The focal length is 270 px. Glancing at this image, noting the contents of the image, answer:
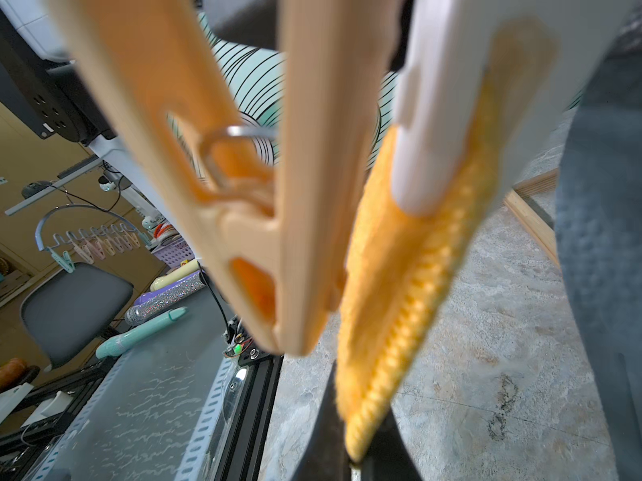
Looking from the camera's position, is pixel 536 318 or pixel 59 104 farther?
pixel 59 104

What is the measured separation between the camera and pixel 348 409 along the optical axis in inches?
2.68

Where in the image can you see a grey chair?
(71, 308)

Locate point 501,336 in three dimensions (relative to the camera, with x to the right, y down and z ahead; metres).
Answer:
(0.200, 0.099, 0.280)

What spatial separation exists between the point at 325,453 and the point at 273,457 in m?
0.340

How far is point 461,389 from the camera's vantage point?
0.873 ft

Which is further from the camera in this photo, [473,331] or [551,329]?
[473,331]

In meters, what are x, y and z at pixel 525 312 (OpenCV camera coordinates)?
(0.232, 0.076, 0.284)

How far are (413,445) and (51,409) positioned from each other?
3.144 ft

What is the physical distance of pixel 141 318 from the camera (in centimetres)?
87.4

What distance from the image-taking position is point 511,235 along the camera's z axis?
0.370m

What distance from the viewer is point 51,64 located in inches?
11.92

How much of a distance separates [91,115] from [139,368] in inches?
23.20

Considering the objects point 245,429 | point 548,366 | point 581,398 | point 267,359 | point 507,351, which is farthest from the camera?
point 267,359

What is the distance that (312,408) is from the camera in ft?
1.162

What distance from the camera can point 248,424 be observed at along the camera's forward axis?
39.5cm

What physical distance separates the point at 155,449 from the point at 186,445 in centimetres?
7.4

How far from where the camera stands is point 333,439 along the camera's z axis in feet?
0.232

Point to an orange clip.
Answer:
[249, 174]
